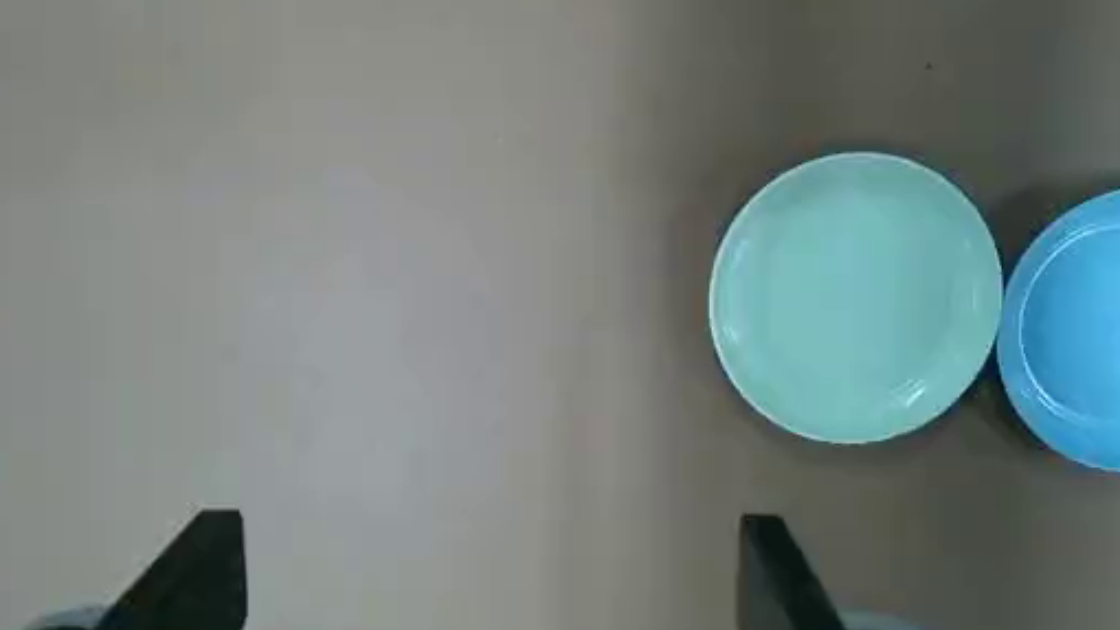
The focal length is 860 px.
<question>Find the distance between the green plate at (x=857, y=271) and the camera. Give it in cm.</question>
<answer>59.3</answer>
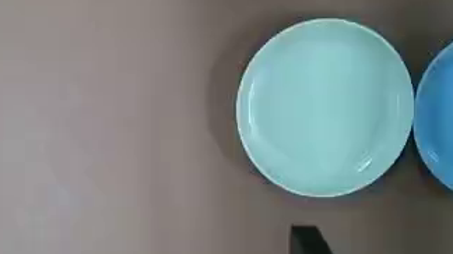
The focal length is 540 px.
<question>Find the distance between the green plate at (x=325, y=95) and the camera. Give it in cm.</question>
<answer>61.6</answer>
